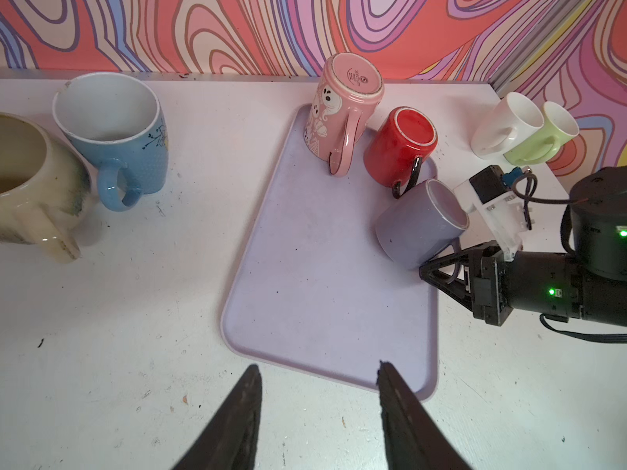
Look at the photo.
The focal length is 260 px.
From the lens, the pink mug at (343, 110) is about 0.34 meters away.
The scene depth at the lilac tray at (308, 264) is 0.34 meters.
Measured from the camera, the farther of the spot at pixel (508, 134) and the red mug at (399, 146) is the spot at pixel (508, 134).
The spot at pixel (526, 298) lies at roughly 0.25 meters from the camera.
The z-distance from the camera to the spot at pixel (81, 145) is 0.23 meters.
The segment joining the pink mug at (343, 110) and the red mug at (399, 146) has a length of 0.10 meters.
The 3D distance between the spot at pixel (526, 298) and the lilac tray at (308, 264) comes to 0.23 meters.
